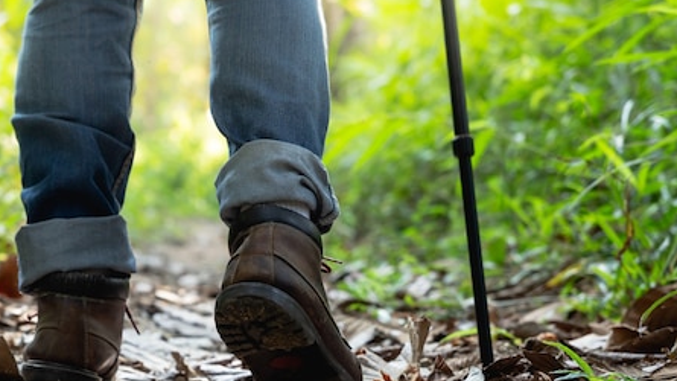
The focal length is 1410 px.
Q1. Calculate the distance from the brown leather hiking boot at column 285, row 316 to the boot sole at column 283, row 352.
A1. About 7 centimetres

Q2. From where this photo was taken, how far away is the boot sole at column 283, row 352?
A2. About 140 centimetres

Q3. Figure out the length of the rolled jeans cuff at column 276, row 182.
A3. About 11 centimetres

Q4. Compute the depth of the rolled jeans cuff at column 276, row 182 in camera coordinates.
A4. About 138 centimetres

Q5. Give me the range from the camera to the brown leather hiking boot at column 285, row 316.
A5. About 134 centimetres

